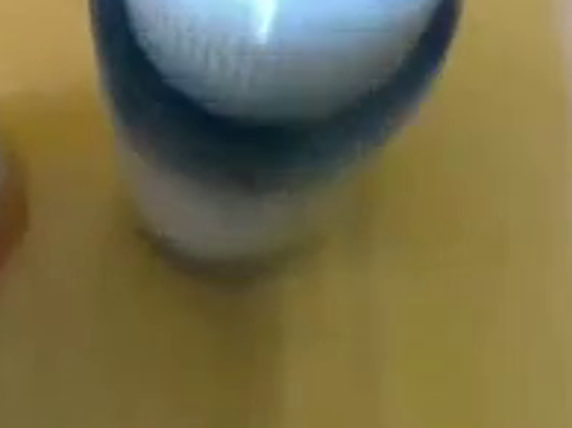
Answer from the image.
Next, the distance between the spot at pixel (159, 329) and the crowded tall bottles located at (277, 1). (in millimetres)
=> Just about 97 millimetres.
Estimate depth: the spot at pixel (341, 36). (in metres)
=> That's 0.073 metres.
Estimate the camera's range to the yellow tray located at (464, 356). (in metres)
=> Approximately 0.164 metres.
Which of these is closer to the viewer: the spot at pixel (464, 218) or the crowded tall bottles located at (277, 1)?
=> The crowded tall bottles located at (277, 1) is nearer.
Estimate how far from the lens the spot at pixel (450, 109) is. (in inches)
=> Estimated at 6.8 inches.
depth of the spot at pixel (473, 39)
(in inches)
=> 7.0 inches, roughly.
